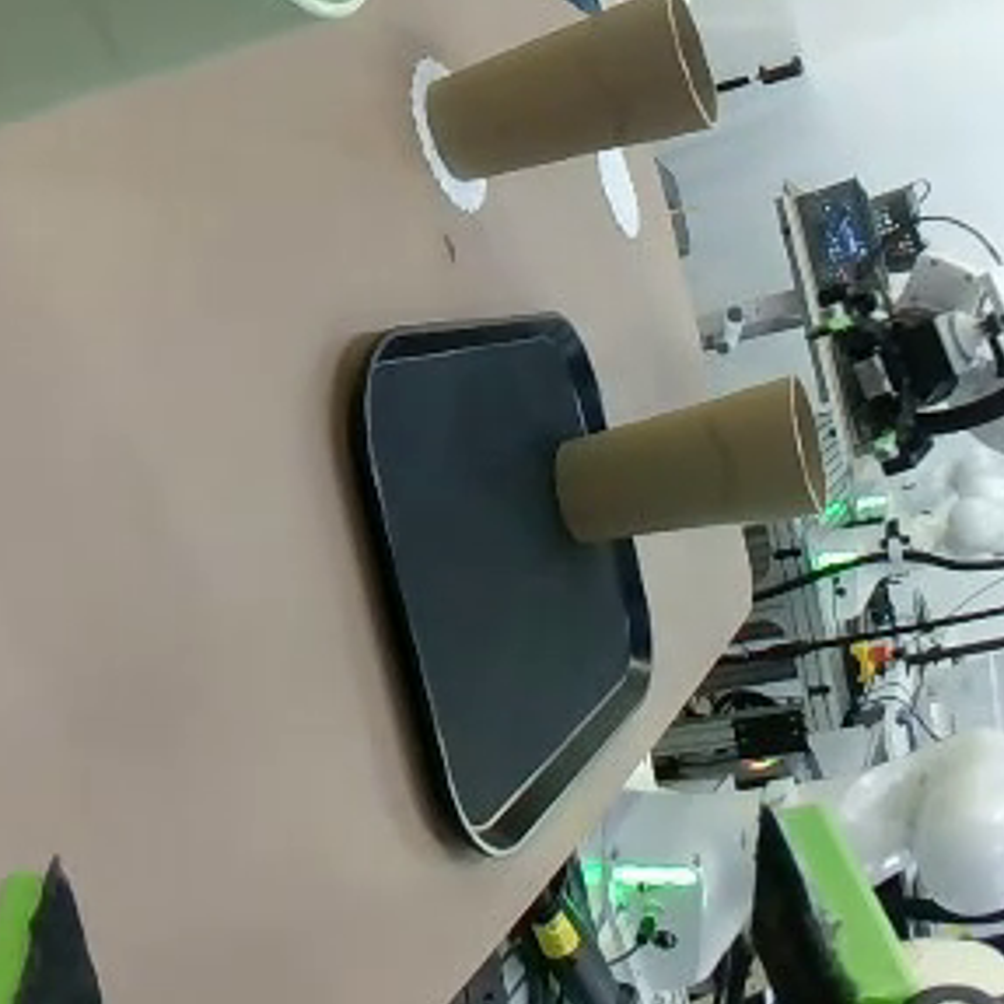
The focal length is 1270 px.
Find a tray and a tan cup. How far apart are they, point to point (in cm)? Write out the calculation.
Tray: pixel (519, 620), depth: about 69.2 cm
Tan cup: pixel (729, 460), depth: about 73.0 cm
Gap across the image: about 15.3 cm
Depth gap = 73.0 - 69.2 = 3.8 cm
Straight-line distance = sqrt(gap across the image^2 + depth gap^2) = sqrt(15.3^2 + 3.8^2) = 15.8 cm
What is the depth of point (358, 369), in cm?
59.0
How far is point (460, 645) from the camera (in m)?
0.620
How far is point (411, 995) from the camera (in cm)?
51.2
